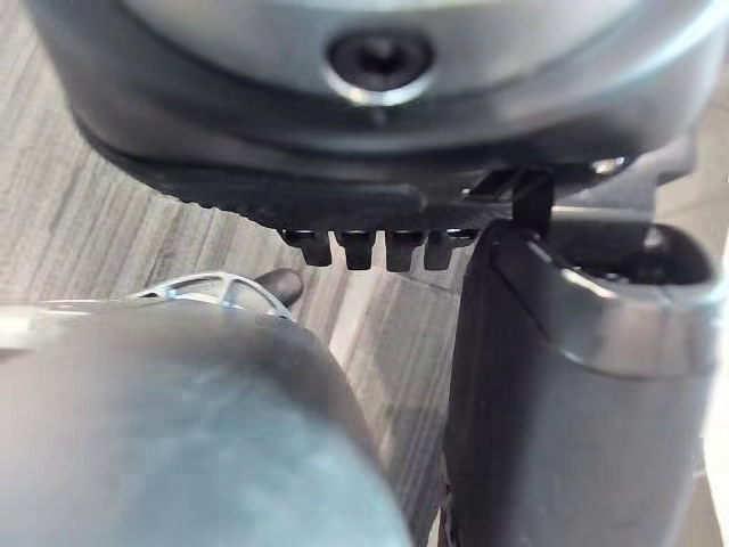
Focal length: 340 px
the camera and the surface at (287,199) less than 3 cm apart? No
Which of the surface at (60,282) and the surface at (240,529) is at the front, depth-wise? The surface at (240,529)
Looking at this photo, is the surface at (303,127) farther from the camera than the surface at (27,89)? No
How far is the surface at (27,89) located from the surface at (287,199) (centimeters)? Around 67.3 cm
